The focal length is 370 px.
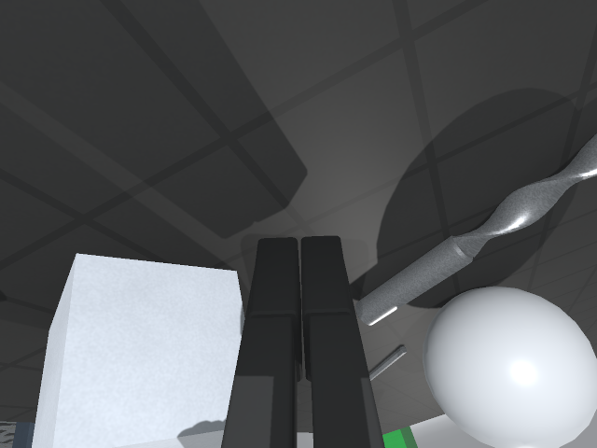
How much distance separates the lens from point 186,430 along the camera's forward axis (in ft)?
0.254

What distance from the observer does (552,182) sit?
103 millimetres

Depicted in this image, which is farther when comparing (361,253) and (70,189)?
(361,253)

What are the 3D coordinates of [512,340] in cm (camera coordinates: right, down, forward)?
(7.9, 4.3, 13.7)

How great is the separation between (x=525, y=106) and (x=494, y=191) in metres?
0.032

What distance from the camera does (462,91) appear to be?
7.7 centimetres

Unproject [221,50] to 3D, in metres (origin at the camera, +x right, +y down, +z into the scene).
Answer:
(-0.012, -0.027, 0.058)

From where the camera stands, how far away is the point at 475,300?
0.515 ft

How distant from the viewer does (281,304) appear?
0.245ft

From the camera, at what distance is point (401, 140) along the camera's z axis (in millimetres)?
84

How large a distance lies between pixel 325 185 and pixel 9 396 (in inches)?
5.90

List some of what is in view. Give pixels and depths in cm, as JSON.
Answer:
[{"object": "ball", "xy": [511, 369], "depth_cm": 13.4}, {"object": "block", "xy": [140, 357], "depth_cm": 8.1}]

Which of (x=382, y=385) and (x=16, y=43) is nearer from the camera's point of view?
(x=16, y=43)

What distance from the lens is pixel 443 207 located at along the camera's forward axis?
0.112 m

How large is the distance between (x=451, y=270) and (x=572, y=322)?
0.212 feet

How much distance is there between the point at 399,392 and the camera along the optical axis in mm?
370

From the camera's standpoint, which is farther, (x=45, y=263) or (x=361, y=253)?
(x=361, y=253)

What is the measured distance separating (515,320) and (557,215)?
42mm
